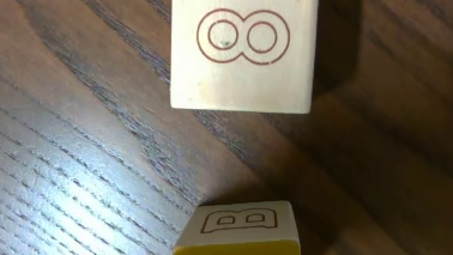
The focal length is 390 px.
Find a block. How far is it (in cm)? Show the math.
Location: (245, 1)
Endpoints: (171, 33), (315, 37)
Span in pixels = √((315 - 171)² + (37 - 33)²) = 144 px
True span ≈ 2.9 cm
Distance = focal length × true span / span in pixels = 390 × 2.9 / 144 = 7.9 cm
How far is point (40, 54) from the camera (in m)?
0.113
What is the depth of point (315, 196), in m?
0.115
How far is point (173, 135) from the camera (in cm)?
11.5
